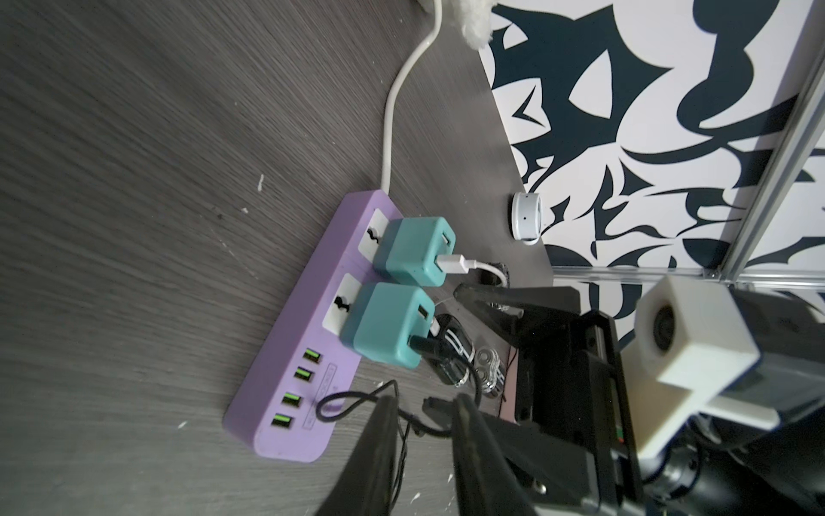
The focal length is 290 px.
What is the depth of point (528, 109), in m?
0.54
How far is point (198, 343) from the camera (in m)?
0.14
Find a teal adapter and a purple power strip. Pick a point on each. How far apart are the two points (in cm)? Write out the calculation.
Teal adapter: at (391, 310), depth ~ 16.6 cm
Purple power strip: at (296, 439), depth ~ 14.9 cm
Gap across the image ~ 7.5 cm
Depth gap = 16.6 - 14.9 = 1.7 cm
Straight-line distance = sqrt(gap across the image**2 + depth gap**2) = sqrt(7.5**2 + 1.7**2) = 7.7 cm
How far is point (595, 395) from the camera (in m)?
0.15
